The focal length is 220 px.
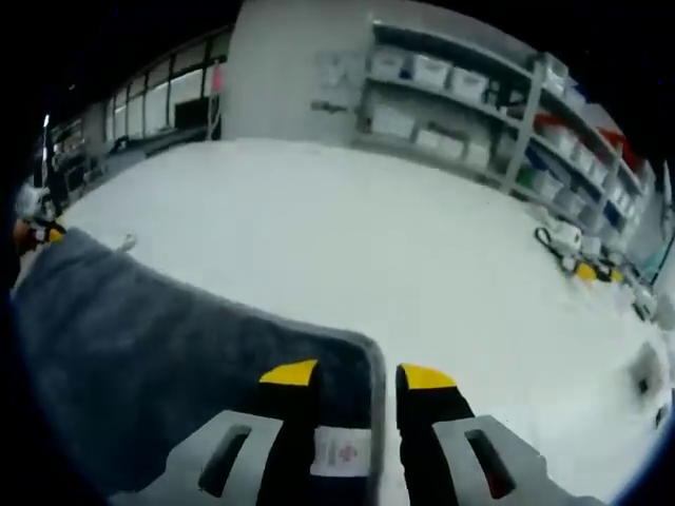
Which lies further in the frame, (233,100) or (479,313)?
(233,100)

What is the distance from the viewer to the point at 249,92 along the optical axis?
1830mm

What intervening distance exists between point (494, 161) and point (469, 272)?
2430 mm

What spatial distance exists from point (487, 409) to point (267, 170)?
545mm

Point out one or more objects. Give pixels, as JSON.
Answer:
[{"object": "small care label", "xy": [341, 451]}]

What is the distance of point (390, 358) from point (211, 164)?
61.0 cm

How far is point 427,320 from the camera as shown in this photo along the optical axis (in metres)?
0.185

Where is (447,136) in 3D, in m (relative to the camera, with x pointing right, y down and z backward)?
(0.931, -1.239, -1.787)

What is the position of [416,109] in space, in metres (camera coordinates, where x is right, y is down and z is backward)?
(0.665, -1.612, -1.863)

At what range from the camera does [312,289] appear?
19.5 centimetres

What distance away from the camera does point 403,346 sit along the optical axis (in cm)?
16.2

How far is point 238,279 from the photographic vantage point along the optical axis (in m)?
0.188

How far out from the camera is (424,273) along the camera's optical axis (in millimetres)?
237

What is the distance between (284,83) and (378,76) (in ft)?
3.839

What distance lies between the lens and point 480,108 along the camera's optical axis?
4.300ft

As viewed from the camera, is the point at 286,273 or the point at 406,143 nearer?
the point at 286,273

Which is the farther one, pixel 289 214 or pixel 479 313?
pixel 289 214

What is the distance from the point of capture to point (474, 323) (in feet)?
0.618
